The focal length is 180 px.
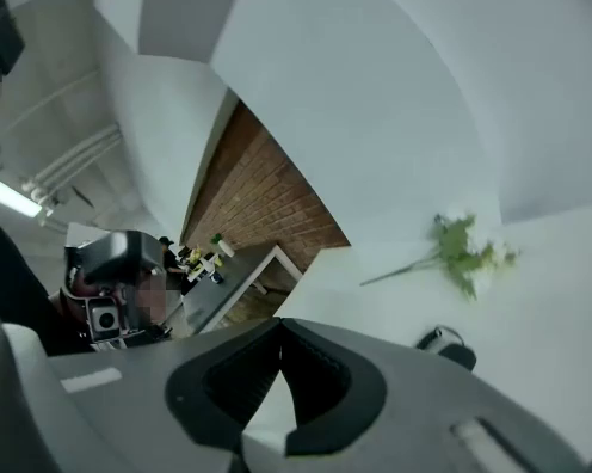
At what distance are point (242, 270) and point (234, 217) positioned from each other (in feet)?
1.240

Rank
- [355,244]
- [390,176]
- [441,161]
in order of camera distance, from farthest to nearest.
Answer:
[355,244], [390,176], [441,161]

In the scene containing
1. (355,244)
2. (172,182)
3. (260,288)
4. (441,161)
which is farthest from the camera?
(260,288)

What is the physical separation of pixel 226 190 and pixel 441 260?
1082 millimetres

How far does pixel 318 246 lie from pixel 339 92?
74.3 cm

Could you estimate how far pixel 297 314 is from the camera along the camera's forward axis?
473mm

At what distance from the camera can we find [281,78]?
308 millimetres

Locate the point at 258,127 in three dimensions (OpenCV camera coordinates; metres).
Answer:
(-0.139, -0.413, 0.610)

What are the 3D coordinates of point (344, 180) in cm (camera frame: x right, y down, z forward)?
(11.8, -13.5, 42.3)

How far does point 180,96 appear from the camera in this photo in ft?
1.734

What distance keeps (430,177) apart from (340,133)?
0.662 feet

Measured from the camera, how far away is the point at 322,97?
0.996 feet

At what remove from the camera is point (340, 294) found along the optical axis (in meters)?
0.448

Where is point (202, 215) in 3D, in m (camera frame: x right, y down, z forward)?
(-0.860, -0.190, 1.536)

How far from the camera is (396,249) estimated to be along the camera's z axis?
0.446 m

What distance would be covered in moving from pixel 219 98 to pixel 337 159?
437 millimetres

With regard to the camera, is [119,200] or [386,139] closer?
[386,139]

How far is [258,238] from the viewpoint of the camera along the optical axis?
50.00 inches

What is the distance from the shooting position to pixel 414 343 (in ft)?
0.840

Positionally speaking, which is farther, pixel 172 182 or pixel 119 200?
pixel 119 200

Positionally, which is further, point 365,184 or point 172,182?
point 172,182

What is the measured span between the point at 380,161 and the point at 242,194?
2.617 ft

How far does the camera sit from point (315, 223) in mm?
839
